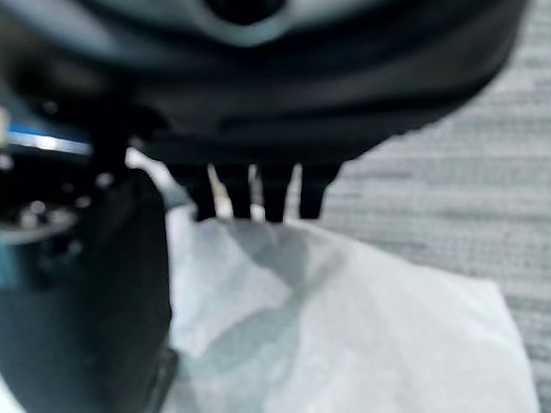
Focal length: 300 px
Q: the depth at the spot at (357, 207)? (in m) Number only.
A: 0.425
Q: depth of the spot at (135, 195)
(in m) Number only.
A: 0.069
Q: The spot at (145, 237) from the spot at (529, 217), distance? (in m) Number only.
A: 0.414
